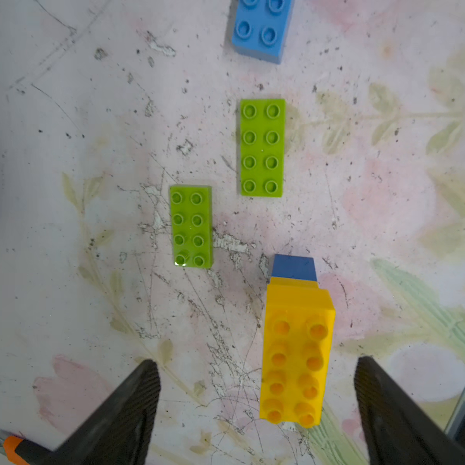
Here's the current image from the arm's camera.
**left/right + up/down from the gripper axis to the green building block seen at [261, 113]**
right: 0.3 centimeters, then up: 7.2 centimeters

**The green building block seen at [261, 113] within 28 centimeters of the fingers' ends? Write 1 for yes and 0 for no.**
1

